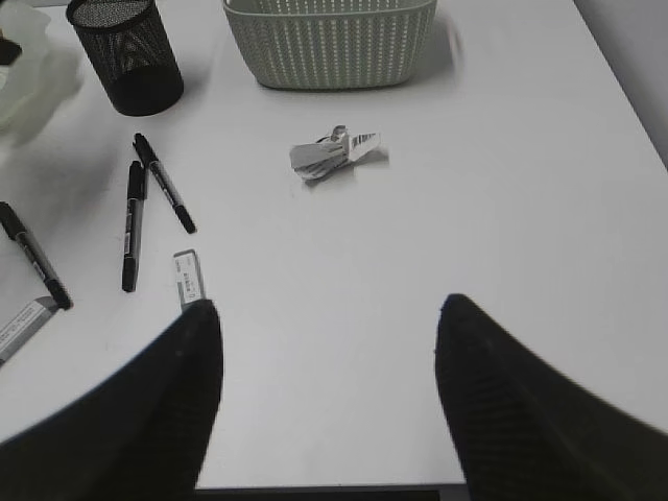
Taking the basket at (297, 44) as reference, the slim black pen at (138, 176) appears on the left side in the photo.
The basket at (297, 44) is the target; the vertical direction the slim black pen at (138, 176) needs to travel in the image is up.
